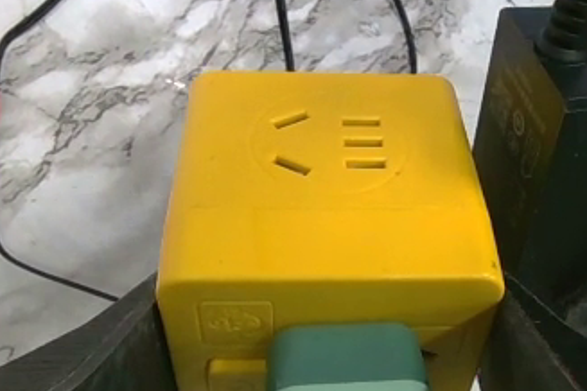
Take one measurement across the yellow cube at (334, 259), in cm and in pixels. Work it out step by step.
True size ~ 5.6 cm
Opposite edges: (162, 259), (496, 259)
Size in pixels = 496 - 162 = 334 px
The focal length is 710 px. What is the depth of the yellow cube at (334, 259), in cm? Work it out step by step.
Depth = focal length * true size / size in pixels = 710 * 5.6 / 334 = 11.9 cm
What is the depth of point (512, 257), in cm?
14.7
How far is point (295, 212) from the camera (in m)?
0.12
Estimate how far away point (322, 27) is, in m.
0.33
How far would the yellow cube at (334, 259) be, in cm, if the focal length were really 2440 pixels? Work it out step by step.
Depth = focal length * true size / size in pixels = 2440 * 5.6 / 334 = 40.9 cm
